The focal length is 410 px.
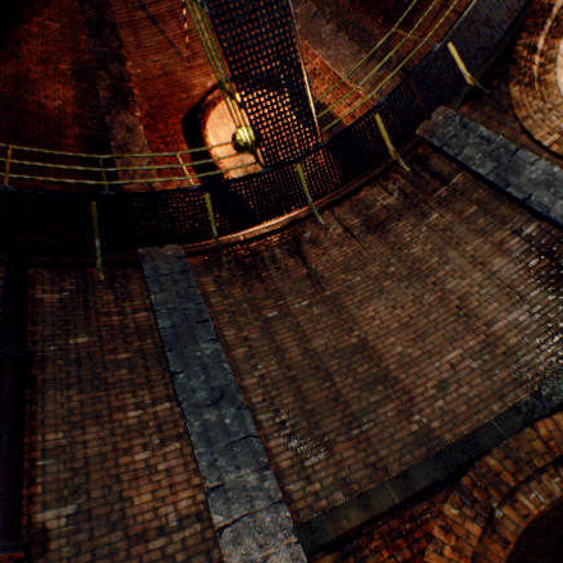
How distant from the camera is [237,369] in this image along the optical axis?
5.41 meters

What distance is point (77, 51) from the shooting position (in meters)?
9.55

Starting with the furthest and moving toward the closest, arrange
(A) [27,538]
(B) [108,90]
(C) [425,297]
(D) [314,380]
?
1. (B) [108,90]
2. (C) [425,297]
3. (D) [314,380]
4. (A) [27,538]

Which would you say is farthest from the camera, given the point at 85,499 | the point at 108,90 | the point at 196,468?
the point at 108,90

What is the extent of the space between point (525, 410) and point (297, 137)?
5.20 metres

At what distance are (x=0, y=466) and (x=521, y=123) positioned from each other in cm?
776

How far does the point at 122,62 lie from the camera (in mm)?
9655

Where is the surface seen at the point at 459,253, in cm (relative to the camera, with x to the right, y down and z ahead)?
(271, -40, 590)

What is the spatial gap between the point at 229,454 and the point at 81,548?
1.43 meters

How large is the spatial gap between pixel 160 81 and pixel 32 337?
6.87m

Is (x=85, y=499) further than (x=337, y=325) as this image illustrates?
No

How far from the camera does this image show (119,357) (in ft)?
17.8

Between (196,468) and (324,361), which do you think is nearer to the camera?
(196,468)

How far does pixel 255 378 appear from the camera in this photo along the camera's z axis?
5.29m

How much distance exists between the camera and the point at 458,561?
3407 mm

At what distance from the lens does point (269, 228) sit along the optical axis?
7569 mm

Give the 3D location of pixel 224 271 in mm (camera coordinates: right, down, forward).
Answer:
(-892, -134, 6967)

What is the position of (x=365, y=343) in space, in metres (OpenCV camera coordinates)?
(1.17, 0.86, 5.48)

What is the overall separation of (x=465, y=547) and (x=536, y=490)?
98cm

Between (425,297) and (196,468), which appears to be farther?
(425,297)

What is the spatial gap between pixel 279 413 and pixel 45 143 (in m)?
7.00

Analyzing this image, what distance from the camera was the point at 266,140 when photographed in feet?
21.9

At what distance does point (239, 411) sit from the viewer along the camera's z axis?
469cm
